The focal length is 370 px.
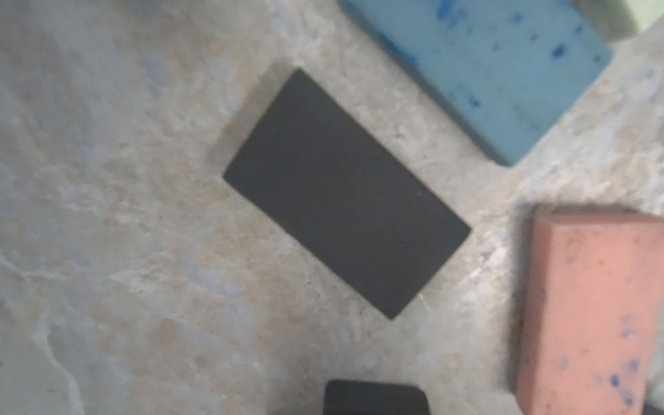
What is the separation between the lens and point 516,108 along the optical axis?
2.62 inches

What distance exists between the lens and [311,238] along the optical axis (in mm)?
74

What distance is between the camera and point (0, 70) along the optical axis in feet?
0.267

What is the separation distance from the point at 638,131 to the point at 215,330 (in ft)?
0.336

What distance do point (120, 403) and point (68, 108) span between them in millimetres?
69

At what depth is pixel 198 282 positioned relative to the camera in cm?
8.8

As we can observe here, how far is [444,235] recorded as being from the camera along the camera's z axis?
7.2 centimetres

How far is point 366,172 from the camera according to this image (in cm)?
7.1

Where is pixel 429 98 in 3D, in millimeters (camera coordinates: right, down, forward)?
(20, -21, 76)

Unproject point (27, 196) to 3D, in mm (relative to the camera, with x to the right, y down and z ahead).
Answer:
(-68, -2, 87)

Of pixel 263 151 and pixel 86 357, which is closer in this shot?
pixel 263 151

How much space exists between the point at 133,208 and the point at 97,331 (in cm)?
3.2

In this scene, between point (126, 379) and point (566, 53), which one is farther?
point (126, 379)

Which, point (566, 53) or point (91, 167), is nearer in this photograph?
point (566, 53)

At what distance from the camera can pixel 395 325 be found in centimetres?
8.7

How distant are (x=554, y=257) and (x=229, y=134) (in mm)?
71

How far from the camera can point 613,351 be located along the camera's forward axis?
7.4 cm

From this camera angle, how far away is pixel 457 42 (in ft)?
0.214

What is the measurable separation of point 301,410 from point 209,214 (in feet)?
0.170

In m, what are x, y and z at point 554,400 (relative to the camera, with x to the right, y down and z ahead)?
(0.049, 0.040, 0.077)

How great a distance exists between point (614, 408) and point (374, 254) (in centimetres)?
6.3
